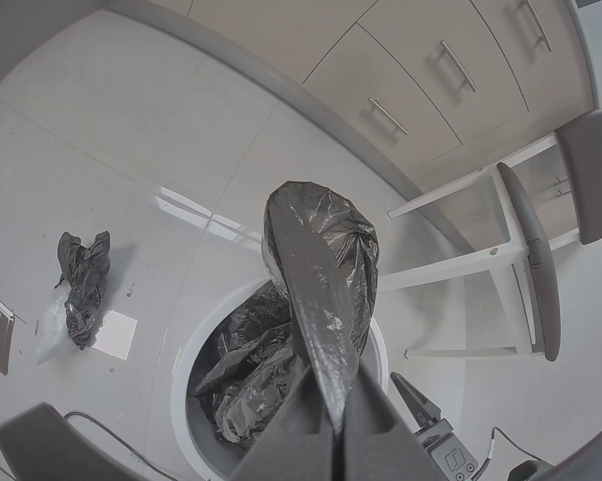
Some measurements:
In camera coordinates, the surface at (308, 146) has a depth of 0.619 meters.
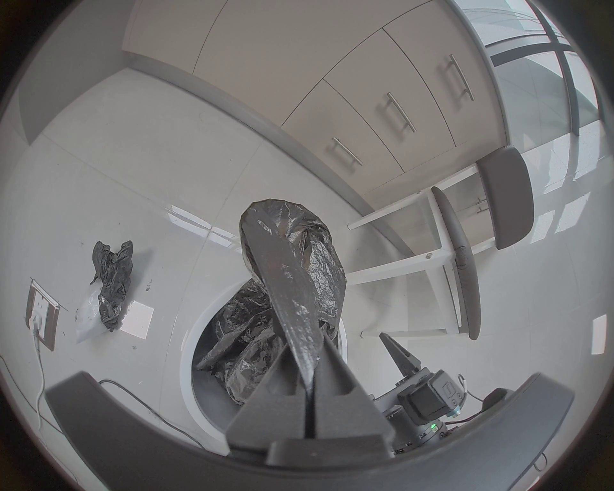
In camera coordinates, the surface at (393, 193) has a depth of 0.672 meters.
